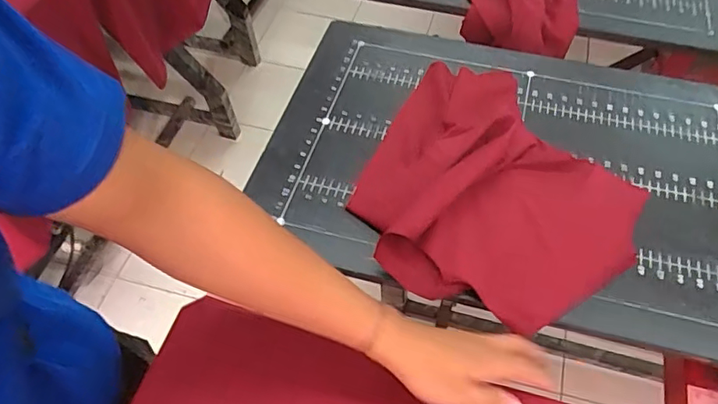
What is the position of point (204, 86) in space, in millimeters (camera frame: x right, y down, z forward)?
(-471, -354, 1666)

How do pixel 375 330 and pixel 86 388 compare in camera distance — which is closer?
pixel 375 330

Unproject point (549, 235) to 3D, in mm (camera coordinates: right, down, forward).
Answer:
(212, 38, 583)

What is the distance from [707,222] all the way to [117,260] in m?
1.526

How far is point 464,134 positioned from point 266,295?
324 millimetres

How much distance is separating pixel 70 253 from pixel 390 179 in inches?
47.17

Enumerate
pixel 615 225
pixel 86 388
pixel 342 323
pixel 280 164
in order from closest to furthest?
1. pixel 342 323
2. pixel 86 388
3. pixel 615 225
4. pixel 280 164

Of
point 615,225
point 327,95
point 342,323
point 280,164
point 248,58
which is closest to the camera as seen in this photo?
point 342,323

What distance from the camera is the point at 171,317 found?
1.553 m

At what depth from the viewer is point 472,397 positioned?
1.508ft

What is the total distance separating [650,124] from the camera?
685 millimetres

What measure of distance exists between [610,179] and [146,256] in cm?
52.0

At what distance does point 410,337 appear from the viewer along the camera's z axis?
466 millimetres

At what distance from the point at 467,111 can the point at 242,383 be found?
0.402 meters

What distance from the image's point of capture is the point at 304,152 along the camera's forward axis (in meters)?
0.688

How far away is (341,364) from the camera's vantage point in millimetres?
529

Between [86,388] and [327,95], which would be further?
[327,95]

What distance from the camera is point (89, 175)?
0.339m

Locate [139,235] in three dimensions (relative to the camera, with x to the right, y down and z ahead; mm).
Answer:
(-155, 24, 391)

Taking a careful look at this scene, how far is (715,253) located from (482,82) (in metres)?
0.355

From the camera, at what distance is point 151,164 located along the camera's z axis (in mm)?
381

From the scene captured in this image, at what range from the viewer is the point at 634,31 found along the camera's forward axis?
2.703 ft
